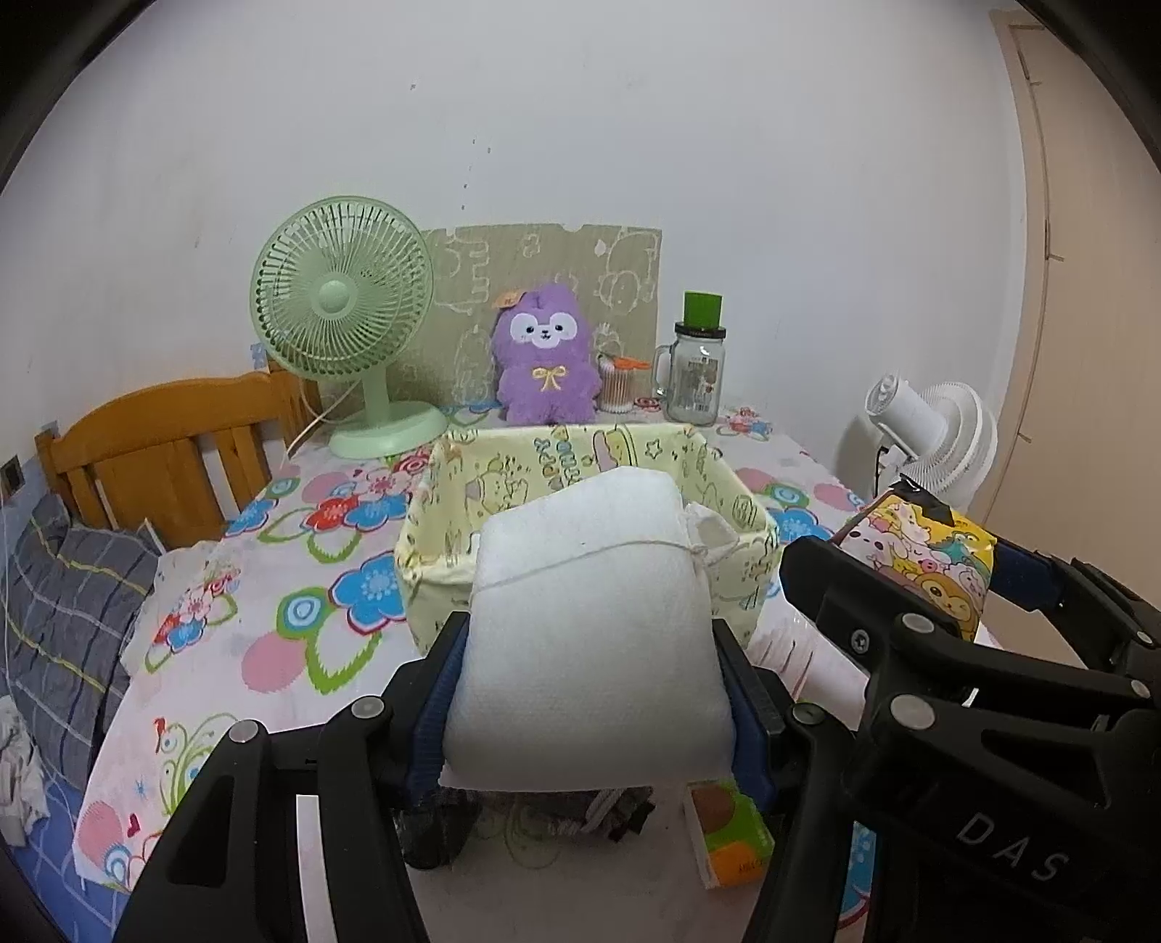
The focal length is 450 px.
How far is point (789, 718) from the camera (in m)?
0.072
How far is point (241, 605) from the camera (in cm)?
28.3
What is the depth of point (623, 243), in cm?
59.9
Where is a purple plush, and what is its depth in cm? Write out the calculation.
Pixel: (550, 381)
Opposite edges: (497, 360), (589, 350)
Span in pixels = √((589 − 497)² + (360 − 350)²) = 93 px
Physical span ≈ 12.6 cm
Depth = focal length × physical span / span in pixels = 450 × 12.6 / 93 = 61.0 cm
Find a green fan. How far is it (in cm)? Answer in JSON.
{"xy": [340, 292], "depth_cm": 37.2}
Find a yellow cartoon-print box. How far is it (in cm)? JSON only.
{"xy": [481, 473], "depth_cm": 33.3}
